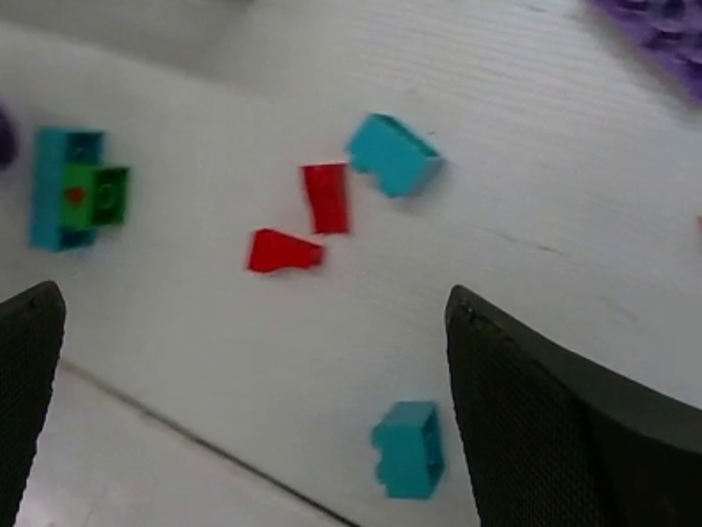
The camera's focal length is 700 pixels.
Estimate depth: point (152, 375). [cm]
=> 37.0 cm
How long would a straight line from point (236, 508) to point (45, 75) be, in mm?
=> 256 mm
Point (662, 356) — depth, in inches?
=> 11.3 in
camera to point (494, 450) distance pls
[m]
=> 0.119 m
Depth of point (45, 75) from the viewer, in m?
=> 0.366 m
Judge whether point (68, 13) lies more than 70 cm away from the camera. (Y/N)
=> N
